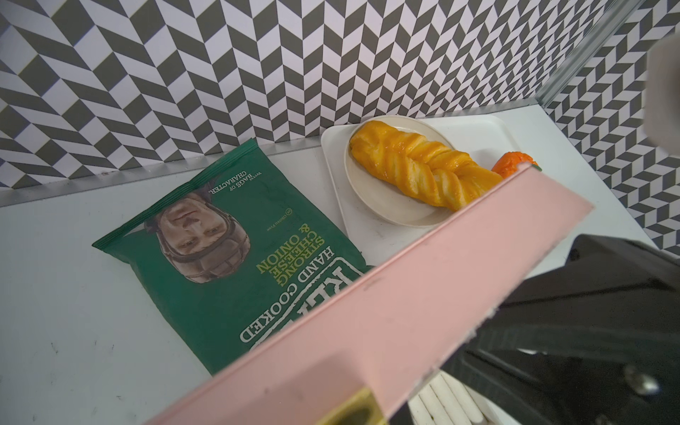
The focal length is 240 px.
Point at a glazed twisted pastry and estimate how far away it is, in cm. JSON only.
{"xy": [415, 165], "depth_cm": 34.9}
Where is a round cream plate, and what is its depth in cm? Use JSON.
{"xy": [372, 205], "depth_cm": 35.5}
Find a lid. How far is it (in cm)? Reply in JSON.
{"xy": [404, 294], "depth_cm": 7.0}
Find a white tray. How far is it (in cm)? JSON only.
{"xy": [493, 132], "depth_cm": 50.0}
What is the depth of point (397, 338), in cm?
6.4
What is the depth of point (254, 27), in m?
0.244
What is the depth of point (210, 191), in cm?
31.0
